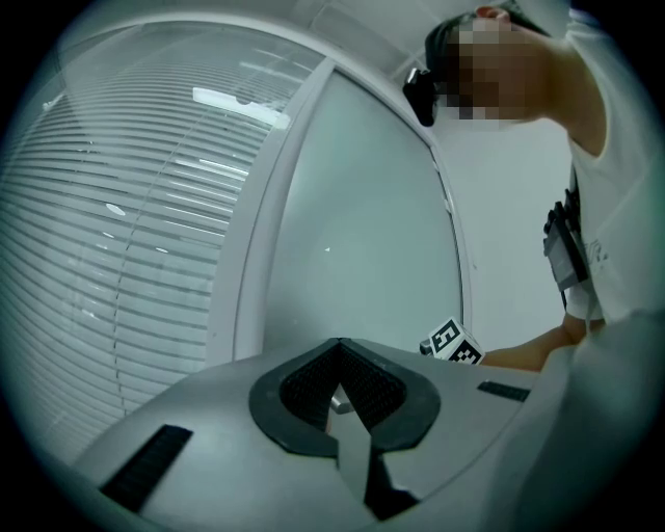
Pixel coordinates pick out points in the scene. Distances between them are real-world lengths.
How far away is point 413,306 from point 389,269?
0.578 feet

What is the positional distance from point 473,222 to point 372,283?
1.124m

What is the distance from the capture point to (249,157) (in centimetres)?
26.5

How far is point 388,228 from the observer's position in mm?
507

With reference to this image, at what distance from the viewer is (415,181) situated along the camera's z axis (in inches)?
28.36

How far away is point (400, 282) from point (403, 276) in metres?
0.027

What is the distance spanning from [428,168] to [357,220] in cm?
94.9

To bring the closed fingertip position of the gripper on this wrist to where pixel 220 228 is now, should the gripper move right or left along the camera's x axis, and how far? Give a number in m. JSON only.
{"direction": "left", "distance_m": 0.194}

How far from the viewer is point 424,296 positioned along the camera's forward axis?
564 millimetres

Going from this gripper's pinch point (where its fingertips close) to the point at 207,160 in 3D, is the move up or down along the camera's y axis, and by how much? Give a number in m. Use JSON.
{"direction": "up", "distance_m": 0.251}

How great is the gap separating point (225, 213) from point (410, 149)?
113.0cm

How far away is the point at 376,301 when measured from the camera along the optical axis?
0.420m

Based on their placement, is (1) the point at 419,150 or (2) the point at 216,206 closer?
(2) the point at 216,206

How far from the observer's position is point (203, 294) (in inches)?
7.95

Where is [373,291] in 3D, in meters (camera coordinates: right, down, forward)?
(0.115, 0.076, 0.421)

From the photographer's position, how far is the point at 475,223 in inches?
35.66

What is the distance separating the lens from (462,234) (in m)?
0.906

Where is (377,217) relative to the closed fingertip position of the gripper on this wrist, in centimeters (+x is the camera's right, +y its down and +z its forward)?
(14.2, -20.4, 37.8)

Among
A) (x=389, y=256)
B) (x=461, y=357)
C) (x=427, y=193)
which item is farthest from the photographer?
(x=427, y=193)

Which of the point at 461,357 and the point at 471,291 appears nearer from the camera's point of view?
the point at 461,357

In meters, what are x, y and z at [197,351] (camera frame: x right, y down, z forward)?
(-0.206, 0.136, 0.180)

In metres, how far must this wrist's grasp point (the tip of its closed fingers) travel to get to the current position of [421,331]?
0.567

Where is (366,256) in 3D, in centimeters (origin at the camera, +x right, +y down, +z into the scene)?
(9.6, -2.2, 42.8)

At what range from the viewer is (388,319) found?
1.420 ft

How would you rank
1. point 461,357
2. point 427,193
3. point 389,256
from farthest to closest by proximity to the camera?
point 427,193 → point 389,256 → point 461,357

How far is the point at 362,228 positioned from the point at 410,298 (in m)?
0.305

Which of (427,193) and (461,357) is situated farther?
(427,193)
